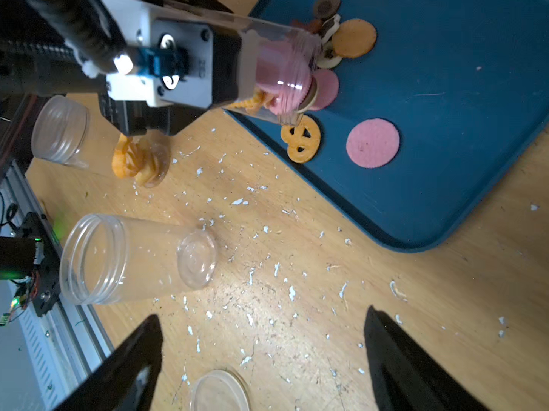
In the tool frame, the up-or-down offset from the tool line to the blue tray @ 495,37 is 9 centimetres up.
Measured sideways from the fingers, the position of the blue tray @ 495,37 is 18 centimetres to the right.
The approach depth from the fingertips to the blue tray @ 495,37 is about 16 centimetres.
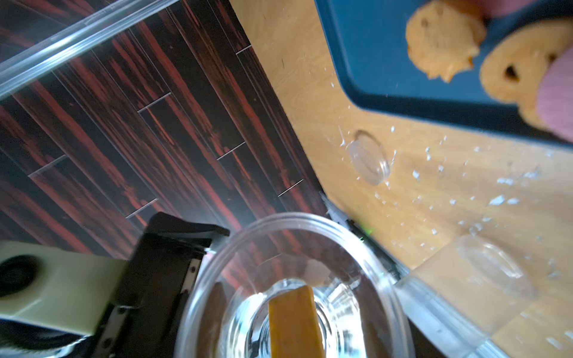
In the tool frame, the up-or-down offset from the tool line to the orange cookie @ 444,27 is 11 centimetres up.
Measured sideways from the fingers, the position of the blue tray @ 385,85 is 8 centimetres to the right.
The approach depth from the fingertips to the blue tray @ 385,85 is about 14 centimetres.
